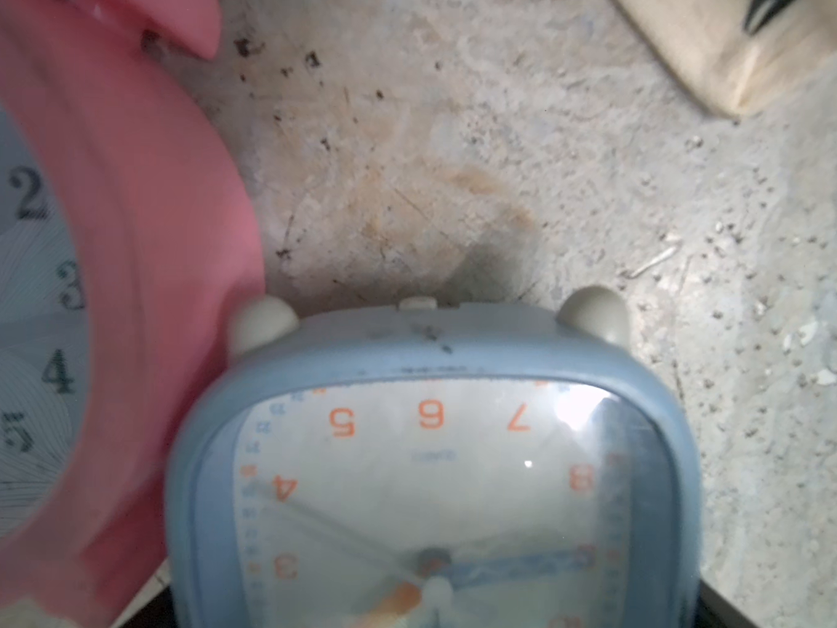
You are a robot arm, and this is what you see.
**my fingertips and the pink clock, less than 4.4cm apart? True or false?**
False.

